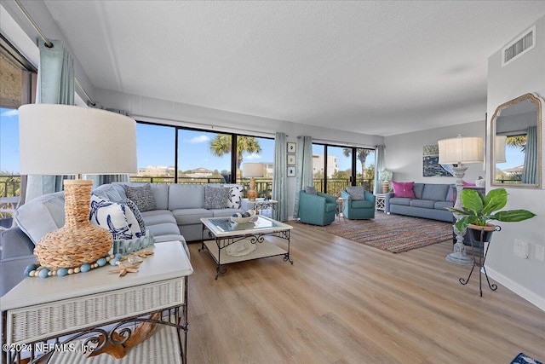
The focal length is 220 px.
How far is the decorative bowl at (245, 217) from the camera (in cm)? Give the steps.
Opposite edges: (231, 220), (257, 214)
Real size ≈ 32.4 cm
Size in the image = √((257 - 231)² + (220 - 214)²) = 27 px
Distance = focal length × real size / size in the image = 220 × 32.4 / 27 = 264.0 cm
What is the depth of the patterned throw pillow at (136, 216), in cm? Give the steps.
Opposite edges: (125, 199), (145, 232)
Real size ≈ 32.0 cm
Size in the image = √((145 - 125)² + (232 - 199)²) = 39 px
Distance = focal length × real size / size in the image = 220 × 32.0 / 39 = 180.5 cm
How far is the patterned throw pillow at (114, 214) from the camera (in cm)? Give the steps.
Opposite edges: (92, 195), (133, 238)
Real size ≈ 38.6 cm
Size in the image = √((133 - 92)² + (238 - 195)²) = 59 px
Distance = focal length × real size / size in the image = 220 × 38.6 / 59 = 143.9 cm
